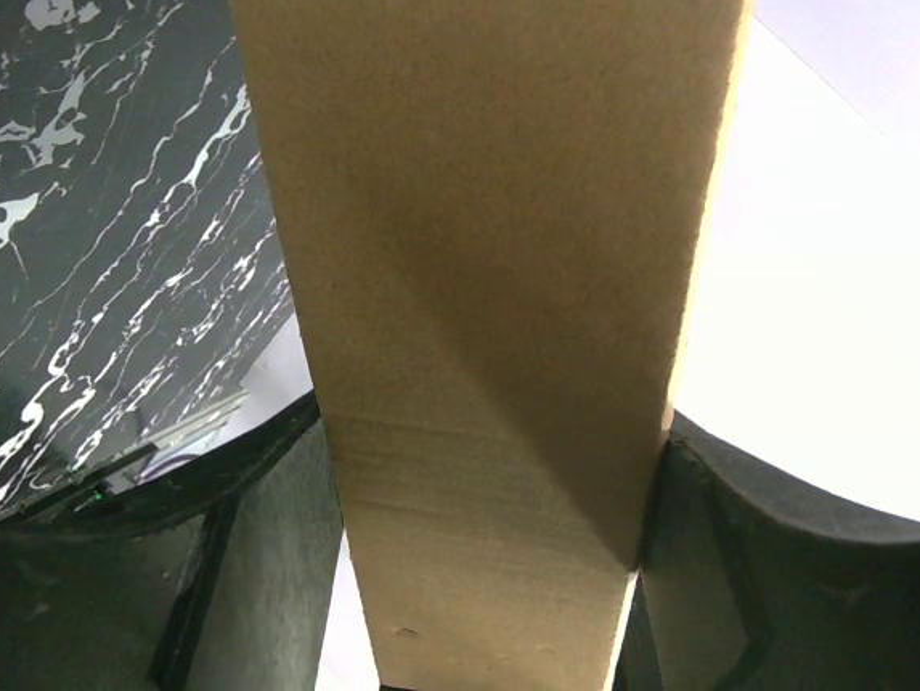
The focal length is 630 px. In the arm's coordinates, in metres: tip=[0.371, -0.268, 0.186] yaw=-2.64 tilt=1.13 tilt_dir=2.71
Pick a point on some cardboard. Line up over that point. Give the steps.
Cardboard: pixel (492, 100)
Spot straight below the gripper: left of the image
Gap right in the image ≈ 0.041 m
Gap up in the image ≈ 0.073 m
Image right, in the arm's axes = (cos(yaw), sin(yaw)) = (cos(-2.64), sin(-2.64)) = (-0.877, -0.481)
Image up, in the arm's axes = (-sin(yaw), cos(yaw)) = (0.481, -0.877)
Move = gap right · image right + gap up · image up = 0.041 · (-0.877, -0.481) + 0.073 · (0.481, -0.877) = (-0.001, -0.084) m
New position = tip + move = (0.371, -0.268) + (-0.001, -0.084) = (0.370, -0.352) m
Distance to move = √((-0.001)² + (-0.084)²) = 0.084 m
Lined up before moving (within 0.02 m)? 0.084 ≥ 0.02, so no
